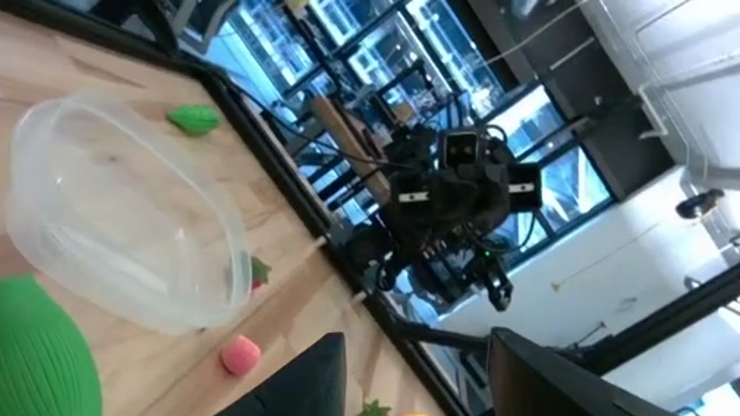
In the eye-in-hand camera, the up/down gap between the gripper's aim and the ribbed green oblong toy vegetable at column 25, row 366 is 47 millimeters down.
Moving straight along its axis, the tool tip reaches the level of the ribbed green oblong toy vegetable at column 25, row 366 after 69 millimeters.
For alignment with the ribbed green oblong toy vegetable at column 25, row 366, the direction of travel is left.
